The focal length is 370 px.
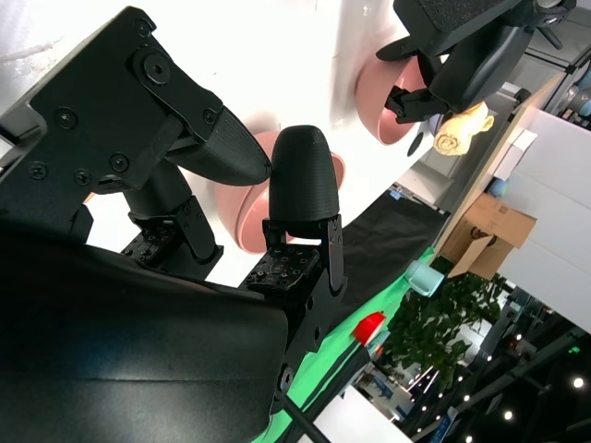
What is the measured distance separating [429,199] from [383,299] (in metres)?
0.874

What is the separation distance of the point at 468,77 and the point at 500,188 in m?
1.641

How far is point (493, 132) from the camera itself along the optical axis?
58.73 inches

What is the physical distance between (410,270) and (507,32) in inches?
30.96

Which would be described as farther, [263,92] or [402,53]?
[402,53]

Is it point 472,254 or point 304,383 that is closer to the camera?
point 304,383

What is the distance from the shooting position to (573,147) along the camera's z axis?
1.553m

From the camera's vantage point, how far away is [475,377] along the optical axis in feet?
15.938

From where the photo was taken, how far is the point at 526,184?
1.749 m

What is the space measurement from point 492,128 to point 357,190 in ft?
3.712

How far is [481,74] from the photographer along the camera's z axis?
0.312 m

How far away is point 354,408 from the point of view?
189.6cm

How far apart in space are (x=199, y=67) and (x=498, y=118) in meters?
1.533

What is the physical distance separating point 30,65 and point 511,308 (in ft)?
18.196

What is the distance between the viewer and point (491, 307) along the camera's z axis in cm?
332.0

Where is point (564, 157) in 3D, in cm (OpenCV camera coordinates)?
(118.1, -29.7, 159.3)

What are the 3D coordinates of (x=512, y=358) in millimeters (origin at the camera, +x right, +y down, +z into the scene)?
(2775, 1744, 4670)

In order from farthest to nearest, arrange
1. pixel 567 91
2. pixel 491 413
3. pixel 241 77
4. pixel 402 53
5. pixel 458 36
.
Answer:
pixel 491 413, pixel 567 91, pixel 402 53, pixel 241 77, pixel 458 36

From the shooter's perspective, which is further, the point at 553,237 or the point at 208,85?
the point at 553,237

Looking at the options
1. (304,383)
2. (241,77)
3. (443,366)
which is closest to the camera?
(241,77)

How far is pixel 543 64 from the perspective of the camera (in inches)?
59.76

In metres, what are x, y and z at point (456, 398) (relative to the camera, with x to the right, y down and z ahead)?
(2.153, 2.365, 4.895)

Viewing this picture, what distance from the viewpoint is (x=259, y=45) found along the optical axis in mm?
289
